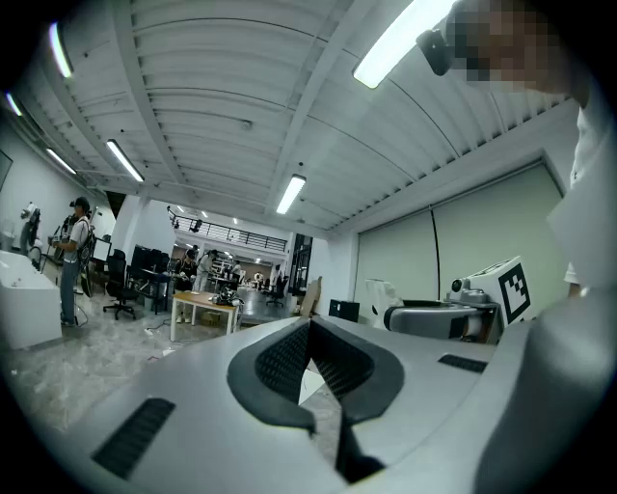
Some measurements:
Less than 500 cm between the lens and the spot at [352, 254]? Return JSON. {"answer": true}
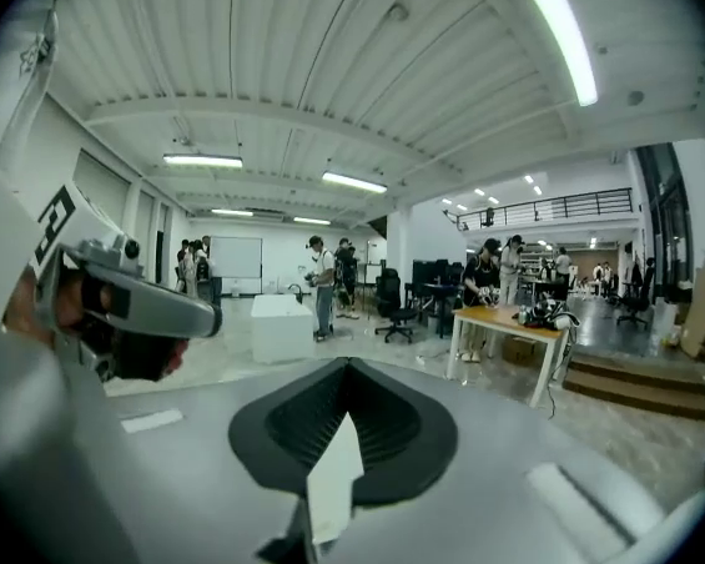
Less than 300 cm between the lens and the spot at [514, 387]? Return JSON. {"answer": true}
